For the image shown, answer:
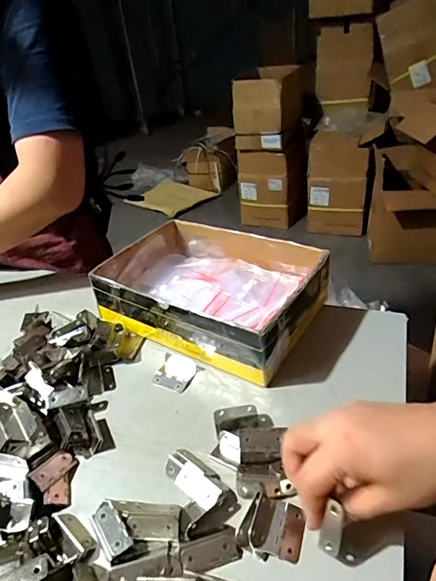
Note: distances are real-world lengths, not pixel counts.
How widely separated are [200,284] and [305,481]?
30.5 cm

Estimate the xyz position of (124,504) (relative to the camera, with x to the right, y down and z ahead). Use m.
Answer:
(-0.077, 0.176, 0.347)

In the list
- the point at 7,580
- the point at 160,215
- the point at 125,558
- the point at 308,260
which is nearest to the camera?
the point at 7,580

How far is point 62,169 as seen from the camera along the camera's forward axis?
0.55m

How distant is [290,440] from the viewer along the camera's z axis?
312 millimetres

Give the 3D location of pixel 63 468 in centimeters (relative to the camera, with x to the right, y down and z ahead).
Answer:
(-13.9, 16.0, 37.9)

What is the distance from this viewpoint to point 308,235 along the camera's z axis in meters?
2.28

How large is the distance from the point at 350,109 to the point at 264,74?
456 mm

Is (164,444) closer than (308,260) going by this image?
Yes

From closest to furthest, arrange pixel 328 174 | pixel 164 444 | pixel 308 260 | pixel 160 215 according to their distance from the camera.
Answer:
pixel 164 444, pixel 308 260, pixel 328 174, pixel 160 215

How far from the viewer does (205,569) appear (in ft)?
0.99

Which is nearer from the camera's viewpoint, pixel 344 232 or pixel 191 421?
pixel 191 421

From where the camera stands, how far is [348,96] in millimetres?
2124

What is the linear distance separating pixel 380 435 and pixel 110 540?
0.21 metres

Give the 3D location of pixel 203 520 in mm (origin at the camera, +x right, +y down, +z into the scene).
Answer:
(-12, 181, 333)

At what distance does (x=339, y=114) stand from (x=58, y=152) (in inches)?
73.88

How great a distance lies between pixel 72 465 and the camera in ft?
1.27

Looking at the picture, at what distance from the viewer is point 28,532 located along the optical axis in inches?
12.58

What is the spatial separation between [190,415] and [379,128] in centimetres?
197.1

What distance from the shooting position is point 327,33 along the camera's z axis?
1.90 metres

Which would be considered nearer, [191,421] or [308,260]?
[191,421]

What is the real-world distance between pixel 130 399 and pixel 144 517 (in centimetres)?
13.8

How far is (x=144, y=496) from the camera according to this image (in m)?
0.36
